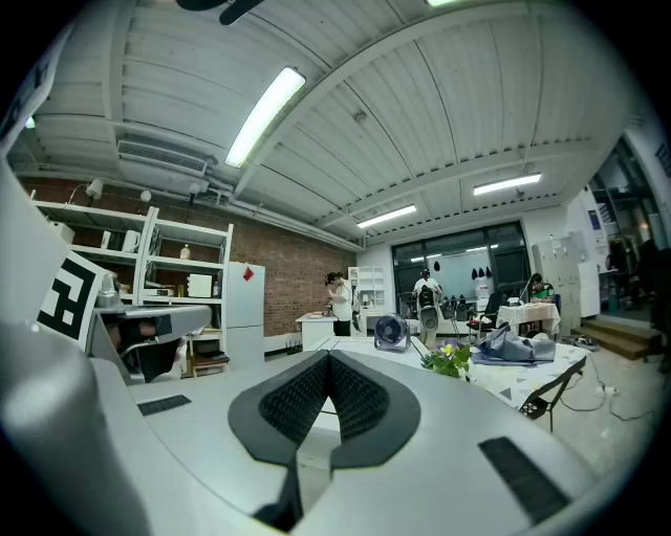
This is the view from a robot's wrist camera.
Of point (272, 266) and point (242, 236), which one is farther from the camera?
Point (272, 266)
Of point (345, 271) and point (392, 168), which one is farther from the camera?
Point (345, 271)
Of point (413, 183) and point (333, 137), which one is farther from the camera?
Point (413, 183)
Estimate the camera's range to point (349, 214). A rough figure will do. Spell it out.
Two hundred ninety-seven centimetres
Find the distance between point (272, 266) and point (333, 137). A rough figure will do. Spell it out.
Two hundred twenty-eight centimetres
